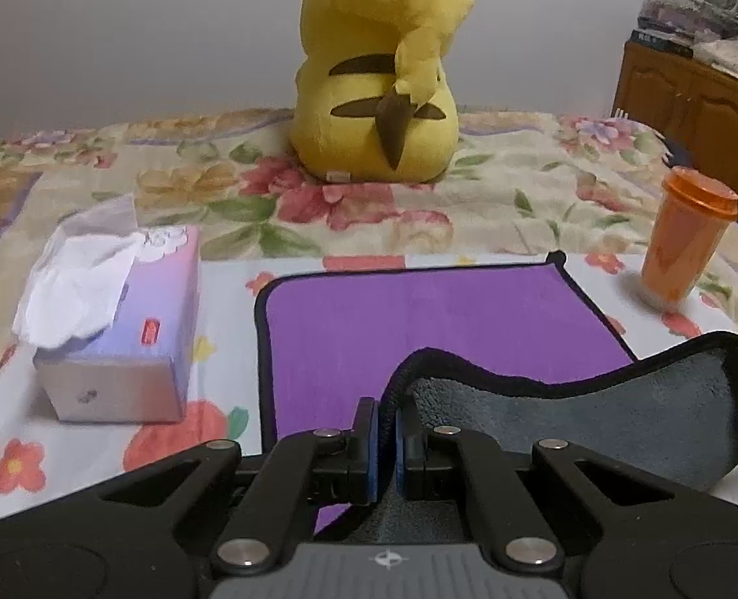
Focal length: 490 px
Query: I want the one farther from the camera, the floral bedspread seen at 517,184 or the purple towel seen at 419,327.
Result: the floral bedspread
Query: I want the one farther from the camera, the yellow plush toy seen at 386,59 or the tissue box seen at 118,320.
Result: the yellow plush toy
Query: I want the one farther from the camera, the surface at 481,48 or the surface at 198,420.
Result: the surface at 481,48
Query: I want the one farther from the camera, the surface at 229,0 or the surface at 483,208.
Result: the surface at 229,0
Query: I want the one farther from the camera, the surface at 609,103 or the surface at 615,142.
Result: the surface at 609,103
